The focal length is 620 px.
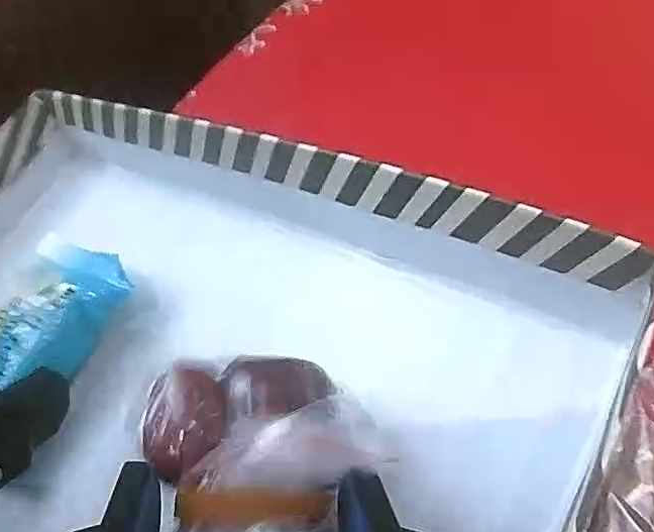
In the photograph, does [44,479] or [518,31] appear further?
[518,31]

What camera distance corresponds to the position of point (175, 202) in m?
0.21

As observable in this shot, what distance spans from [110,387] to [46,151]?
0.11 metres

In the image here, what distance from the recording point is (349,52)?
255 millimetres

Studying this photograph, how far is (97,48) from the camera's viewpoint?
0.45 meters

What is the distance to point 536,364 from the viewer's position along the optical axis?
152 millimetres

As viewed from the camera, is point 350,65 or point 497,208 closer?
point 497,208

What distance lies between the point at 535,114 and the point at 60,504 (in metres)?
0.20

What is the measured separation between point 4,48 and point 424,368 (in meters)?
0.38

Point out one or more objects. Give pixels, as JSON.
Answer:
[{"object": "orange band", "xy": [242, 515]}]

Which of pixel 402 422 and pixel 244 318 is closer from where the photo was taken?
pixel 402 422

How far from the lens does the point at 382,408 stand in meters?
0.15

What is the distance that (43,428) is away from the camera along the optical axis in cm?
13.5

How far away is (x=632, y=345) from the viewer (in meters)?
0.14

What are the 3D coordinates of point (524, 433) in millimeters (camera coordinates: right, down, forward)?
(49, 39, 142)

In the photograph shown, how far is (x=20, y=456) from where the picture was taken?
0.12m

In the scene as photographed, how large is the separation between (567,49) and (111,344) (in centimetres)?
20.7

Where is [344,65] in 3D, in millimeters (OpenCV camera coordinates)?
(9, -83, 249)
